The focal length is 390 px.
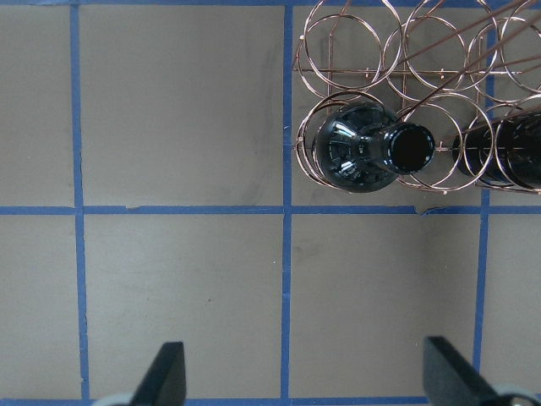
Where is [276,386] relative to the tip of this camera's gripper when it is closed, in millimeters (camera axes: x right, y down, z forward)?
(-9, 171, 324)

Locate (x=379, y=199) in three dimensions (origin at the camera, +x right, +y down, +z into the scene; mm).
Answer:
(123, -2, 466)

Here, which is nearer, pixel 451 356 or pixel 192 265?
pixel 451 356

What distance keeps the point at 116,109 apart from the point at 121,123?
16mm

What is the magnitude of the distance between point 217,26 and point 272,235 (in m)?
0.25

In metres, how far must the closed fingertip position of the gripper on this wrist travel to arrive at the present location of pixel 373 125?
0.17

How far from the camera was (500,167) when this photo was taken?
35.3cm

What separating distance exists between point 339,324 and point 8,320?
40.1cm

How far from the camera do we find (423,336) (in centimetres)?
48.1

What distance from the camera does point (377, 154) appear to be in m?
0.23

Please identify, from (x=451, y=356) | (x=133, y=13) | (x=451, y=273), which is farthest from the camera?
(x=451, y=273)

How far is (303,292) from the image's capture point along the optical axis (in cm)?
47.4

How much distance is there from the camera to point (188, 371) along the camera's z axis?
48.0cm

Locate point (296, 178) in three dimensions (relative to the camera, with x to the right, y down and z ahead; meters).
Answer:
(0.025, -0.026, 0.462)

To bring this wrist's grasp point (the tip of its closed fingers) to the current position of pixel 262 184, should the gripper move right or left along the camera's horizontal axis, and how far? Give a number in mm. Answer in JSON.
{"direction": "left", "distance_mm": 26}

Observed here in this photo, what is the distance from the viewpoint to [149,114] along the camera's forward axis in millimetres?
452

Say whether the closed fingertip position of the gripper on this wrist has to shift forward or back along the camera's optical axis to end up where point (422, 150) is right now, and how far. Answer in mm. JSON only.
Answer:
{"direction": "forward", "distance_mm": 49}

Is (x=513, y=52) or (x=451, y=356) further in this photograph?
(x=513, y=52)

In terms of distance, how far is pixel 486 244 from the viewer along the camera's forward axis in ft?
1.55

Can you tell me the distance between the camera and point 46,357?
18.68 inches

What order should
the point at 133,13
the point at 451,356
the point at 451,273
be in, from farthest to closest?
1. the point at 451,273
2. the point at 133,13
3. the point at 451,356

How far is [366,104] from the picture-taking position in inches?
11.76

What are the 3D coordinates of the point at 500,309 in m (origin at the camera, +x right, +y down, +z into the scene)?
(0.278, 0.134, 0.480)

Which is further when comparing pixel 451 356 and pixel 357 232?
pixel 357 232

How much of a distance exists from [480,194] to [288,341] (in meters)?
0.29

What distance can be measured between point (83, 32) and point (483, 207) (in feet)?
1.67

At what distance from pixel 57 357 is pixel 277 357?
0.881 ft
